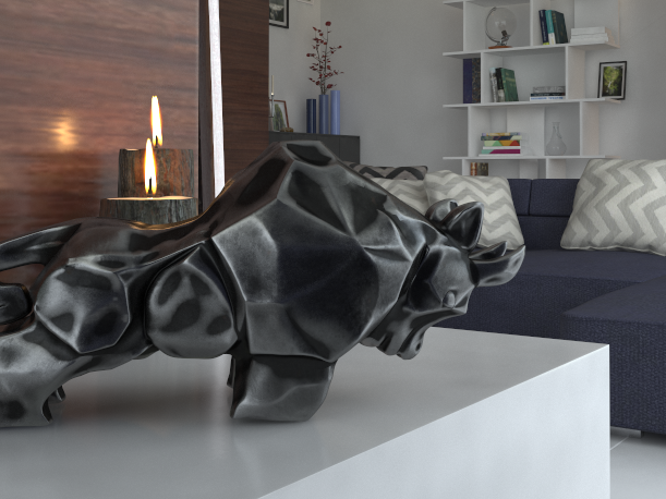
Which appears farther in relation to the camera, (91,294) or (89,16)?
(89,16)

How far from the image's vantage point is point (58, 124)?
0.83 metres

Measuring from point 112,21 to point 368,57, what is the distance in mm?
6482

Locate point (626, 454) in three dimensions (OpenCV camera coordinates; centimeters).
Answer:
(66, 46, 219)

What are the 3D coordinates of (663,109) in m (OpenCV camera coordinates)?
(2.09, -0.88, 5.96)

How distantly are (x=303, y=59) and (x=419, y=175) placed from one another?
306 centimetres

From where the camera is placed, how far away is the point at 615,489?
1960 mm

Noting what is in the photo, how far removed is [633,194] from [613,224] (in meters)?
0.15

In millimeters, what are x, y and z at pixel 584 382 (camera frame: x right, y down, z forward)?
(181, 96, 697)

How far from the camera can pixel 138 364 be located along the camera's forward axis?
26.7 inches

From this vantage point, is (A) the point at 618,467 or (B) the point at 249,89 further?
(B) the point at 249,89

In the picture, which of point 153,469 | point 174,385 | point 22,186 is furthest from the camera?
point 22,186

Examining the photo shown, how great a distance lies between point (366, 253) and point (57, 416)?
0.19 m

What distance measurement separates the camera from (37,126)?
816mm

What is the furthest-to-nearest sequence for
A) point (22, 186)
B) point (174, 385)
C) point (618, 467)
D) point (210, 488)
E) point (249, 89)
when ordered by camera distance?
point (249, 89), point (618, 467), point (22, 186), point (174, 385), point (210, 488)

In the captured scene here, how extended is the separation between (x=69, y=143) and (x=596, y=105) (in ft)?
18.8

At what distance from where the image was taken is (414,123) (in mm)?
7023

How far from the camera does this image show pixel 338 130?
7.30 meters

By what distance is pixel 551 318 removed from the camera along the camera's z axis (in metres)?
3.26

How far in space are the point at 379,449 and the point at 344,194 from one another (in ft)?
0.43

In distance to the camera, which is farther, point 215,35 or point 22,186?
point 215,35

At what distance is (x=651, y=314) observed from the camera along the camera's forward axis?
2323 millimetres

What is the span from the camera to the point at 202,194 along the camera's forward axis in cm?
103
